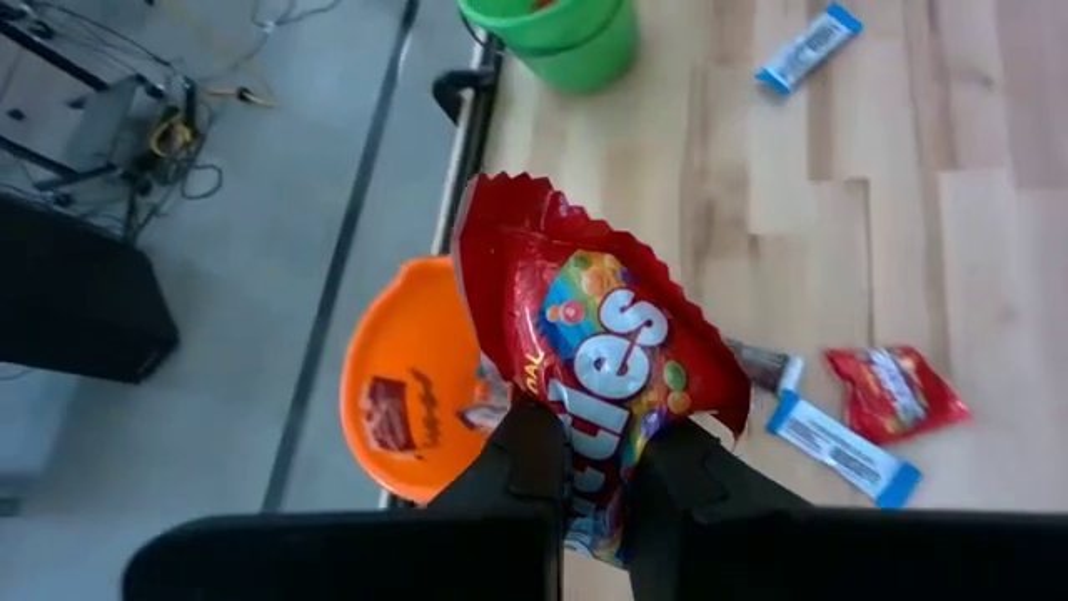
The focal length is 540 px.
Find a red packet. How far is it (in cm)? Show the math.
Location: (903, 403)
Endpoints: (886, 347), (913, 435)
Size in the image = √((913 - 886)² + (435 - 347)²) = 92 px
Actual size ≈ 5.8 cm
Depth = focal length · actual size / size in the image = 540 · 5.8 / 92 = 34.0 cm
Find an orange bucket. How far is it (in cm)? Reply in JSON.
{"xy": [409, 378], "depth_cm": 44.0}
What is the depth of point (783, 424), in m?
0.379
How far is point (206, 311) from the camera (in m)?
2.053
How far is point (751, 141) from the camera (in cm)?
46.6
